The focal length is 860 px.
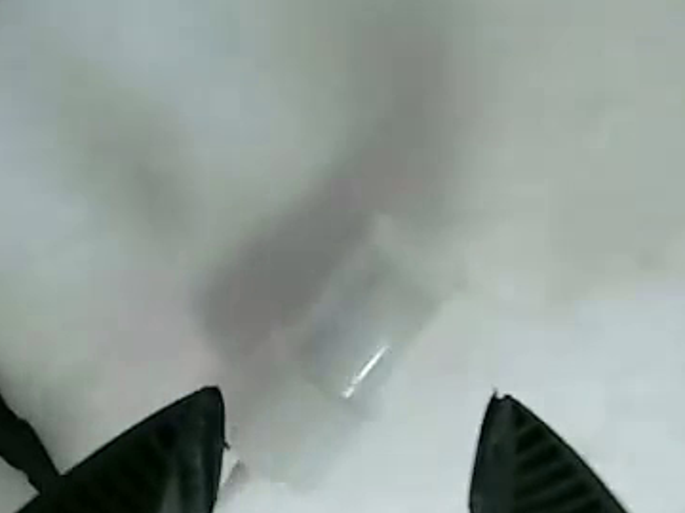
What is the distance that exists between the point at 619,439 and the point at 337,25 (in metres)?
0.089

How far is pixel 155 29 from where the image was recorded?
4.90 inches

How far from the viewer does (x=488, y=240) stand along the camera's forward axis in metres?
0.140

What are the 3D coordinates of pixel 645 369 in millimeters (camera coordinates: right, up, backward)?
(52, -20, -151)

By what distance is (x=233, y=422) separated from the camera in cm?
15.0

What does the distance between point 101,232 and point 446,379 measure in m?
0.065

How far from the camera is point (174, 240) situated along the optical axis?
0.453 feet

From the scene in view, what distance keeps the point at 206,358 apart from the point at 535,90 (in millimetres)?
69

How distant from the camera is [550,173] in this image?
13.5cm

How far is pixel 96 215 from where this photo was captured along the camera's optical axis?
13.6 centimetres

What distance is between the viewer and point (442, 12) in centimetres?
12.5

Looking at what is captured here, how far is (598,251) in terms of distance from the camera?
14.2cm

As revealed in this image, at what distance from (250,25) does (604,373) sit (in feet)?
0.275

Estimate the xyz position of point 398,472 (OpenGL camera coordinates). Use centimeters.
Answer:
(1.1, -4.1, -16.1)

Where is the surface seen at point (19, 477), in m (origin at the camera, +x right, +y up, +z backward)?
(-0.058, -0.040, -0.148)

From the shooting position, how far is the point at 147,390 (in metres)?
0.151

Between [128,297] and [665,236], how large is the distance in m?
0.088
